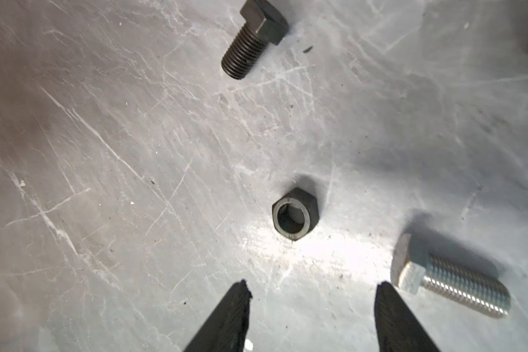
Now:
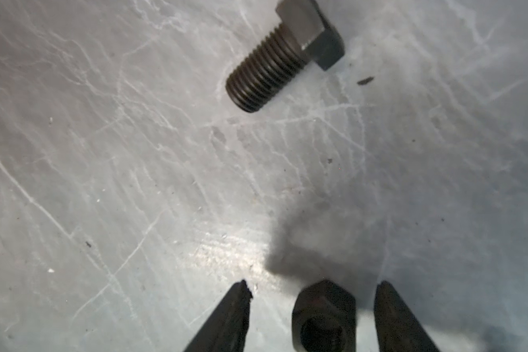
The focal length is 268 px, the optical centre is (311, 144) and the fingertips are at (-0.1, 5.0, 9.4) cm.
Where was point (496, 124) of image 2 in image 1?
[393, 66]
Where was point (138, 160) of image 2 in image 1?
[177, 122]
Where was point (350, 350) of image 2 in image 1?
[310, 226]
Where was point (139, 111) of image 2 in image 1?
[176, 91]
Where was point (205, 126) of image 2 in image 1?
[215, 94]
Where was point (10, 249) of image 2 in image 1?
[108, 191]
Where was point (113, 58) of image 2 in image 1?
[159, 59]
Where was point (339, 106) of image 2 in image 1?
[294, 69]
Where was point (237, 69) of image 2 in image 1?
[226, 53]
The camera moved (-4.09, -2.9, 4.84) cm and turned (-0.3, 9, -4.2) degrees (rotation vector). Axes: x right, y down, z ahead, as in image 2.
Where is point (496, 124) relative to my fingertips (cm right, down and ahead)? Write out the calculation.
Match in image 1: (393, 66)
Lens distortion: small
Without the rotation = (393, 66) rotated by (0.3, -9, 4.2) degrees = (354, 72)
Disparity in x = 354 - 496 = -142 px
Pixels from centre = 354 - 311 = 43 px
Depth = (focal length * move right - pixels from centre * move ahead) / disparity = (268 * (-4.09) - 43 * 4.84) / (-142) = (-1096.12 - 208.12) / (-142) = -1304.24 / (-142) = 9.2 cm
Right of the camera = (x - centre x) * depth / focal length = (496 - 311) * 9.2 / 268 = 6.4 cm
Down from the camera = (y - centre y) * depth / focal length = (124 - 144) * 9.2 / 268 = -0.7 cm
Offset = (right, down, depth) - fingertips = (6.4, -0.7, 9.2) - (-0.1, 5.0, 9.4) = (6.5, -5.7, -0.2) cm
Between the fingers? no
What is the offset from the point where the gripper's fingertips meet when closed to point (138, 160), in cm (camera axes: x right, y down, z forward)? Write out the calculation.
Match in image 1: (177, 122)
Lens distortion: small
Without the rotation = (177, 122) rotated by (0.3, -9, 4.2) degrees = (122, 106)
Disparity in y = 106 - 160 = -54 px
Pixels from centre = 106 - 144 = -38 px
Depth = (focal length * move down - pixels from centre * move ahead) / disparity = (268 * (-2.9) - (-38) * 4.84) / (-54) = (-777.2 - (-183.92)) / (-54) = -593.28 / (-54) = 11.0 cm
Right of the camera = (x - centre x) * depth / focal length = (138 - 311) * 11.0 / 268 = -7.1 cm
Down from the camera = (y - centre y) * depth / focal length = (160 - 144) * 11.0 / 268 = 0.7 cm
Offset = (right, down, depth) - fingertips = (-7.1, 0.7, 11.0) - (-0.1, 5.0, 9.4) = (-7.0, -4.3, 1.6) cm
Between the fingers? no
